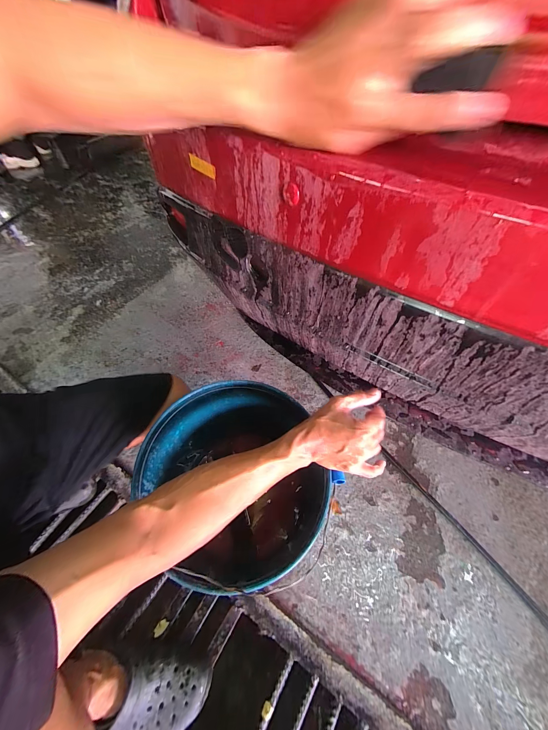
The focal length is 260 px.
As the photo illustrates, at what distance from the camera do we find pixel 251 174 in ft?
1.107

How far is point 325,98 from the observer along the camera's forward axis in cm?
22.7

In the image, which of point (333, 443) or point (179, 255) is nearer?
point (333, 443)

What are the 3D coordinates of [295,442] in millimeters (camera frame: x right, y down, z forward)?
(30, 111, 381)

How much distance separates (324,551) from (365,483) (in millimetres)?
194

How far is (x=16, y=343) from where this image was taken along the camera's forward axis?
39.21 inches

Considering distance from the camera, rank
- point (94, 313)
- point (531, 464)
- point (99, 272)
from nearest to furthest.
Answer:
point (531, 464) < point (94, 313) < point (99, 272)

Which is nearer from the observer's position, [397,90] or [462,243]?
[397,90]

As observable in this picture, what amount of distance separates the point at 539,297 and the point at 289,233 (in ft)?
0.910

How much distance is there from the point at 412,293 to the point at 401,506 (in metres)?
0.606

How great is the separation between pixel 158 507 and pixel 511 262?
0.436m

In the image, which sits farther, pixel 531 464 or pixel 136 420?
pixel 136 420

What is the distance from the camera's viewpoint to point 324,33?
0.710 ft

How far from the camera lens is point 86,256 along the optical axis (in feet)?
4.381

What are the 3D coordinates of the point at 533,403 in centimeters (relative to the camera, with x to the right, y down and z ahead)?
(31.6, 4.7, 32.3)

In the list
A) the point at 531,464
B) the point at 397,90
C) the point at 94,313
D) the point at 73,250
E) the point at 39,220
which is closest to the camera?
the point at 397,90

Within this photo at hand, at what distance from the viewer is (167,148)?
0.805 meters

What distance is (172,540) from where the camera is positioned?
288mm

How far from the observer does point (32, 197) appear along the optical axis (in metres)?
1.747

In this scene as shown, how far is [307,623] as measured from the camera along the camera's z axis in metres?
0.554

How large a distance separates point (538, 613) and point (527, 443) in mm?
522

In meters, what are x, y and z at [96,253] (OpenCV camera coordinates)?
(-0.901, -0.566, 1.345)

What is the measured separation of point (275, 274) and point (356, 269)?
0.436ft
